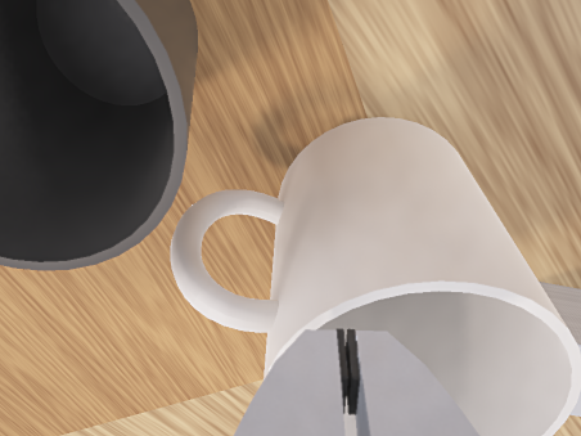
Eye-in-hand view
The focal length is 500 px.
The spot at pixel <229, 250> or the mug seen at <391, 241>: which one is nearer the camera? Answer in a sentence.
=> The mug seen at <391, 241> is closer to the camera.
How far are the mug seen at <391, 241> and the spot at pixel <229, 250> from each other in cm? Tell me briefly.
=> Estimated: 12.8 cm.
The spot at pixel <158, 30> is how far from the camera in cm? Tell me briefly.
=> 11.0 cm or so.
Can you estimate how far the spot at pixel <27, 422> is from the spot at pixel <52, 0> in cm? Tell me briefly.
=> Best guess: 26.5 cm.
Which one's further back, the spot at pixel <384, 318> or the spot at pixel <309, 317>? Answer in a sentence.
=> The spot at pixel <384, 318> is more distant.
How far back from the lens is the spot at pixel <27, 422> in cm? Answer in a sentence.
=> Its depth is about 32.2 cm.
